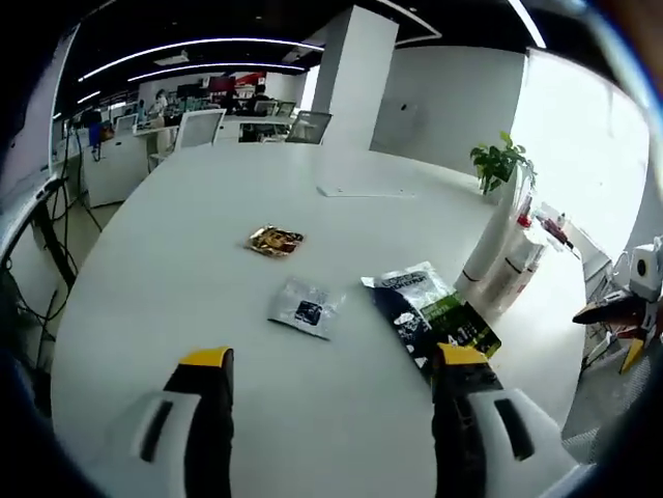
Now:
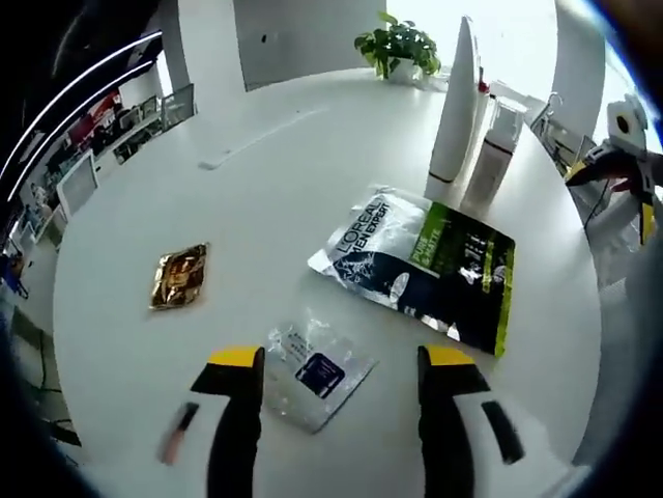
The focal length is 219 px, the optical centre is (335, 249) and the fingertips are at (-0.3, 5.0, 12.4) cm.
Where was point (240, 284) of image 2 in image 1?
[315, 267]
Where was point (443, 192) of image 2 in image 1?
[467, 287]
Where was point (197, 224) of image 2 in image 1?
[301, 222]
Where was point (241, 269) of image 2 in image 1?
[320, 260]
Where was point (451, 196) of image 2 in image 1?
[471, 293]
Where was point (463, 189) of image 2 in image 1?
[481, 290]
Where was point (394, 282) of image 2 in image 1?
[402, 314]
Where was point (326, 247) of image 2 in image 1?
[377, 278]
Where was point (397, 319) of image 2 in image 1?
[393, 331]
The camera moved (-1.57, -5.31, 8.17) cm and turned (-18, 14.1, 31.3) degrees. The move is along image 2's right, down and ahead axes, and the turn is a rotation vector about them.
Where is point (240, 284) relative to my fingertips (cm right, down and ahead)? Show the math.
In image 1: (315, 267)
Lens distortion: small
With the camera's turn undone = (315, 267) rotated by (18, -14.1, -31.3) degrees = (254, 223)
Disparity in y = 223 − 284 = -61 px
Pixels from centre = 223 − 249 = -26 px
Depth = (focal length × move down − pixels from centre × move ahead) / disparity = (219 × (-5.31) − (-26) × 8.17) / (-61) = (-1162.89 − (-212.42)) / (-61) = -950.47 / (-61) = 15.6 cm
Right of the camera ≈ -7.2 cm
Down from the camera ≈ 2.7 cm
From the fingertips = (right, down, depth) − fingertips = (-7.2, 2.7, 15.6) − (-0.3, 5.0, 12.4) = (-6.9, -2.3, 3.2) cm
Between the fingers? no
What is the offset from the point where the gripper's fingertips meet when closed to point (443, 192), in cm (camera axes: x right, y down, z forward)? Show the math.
In image 1: (467, 287)
Lens distortion: too large to triangulate
Depth by eye ≈ 18.3 cm
Right of the camera ≈ 10.2 cm
Down from the camera ≈ -5.3 cm
From the fingertips = (right, down, depth) − fingertips = (10.2, -5.3, 18.3) − (-0.3, 5.0, 12.4) = (10.5, -10.3, 5.9) cm
Between the fingers? no
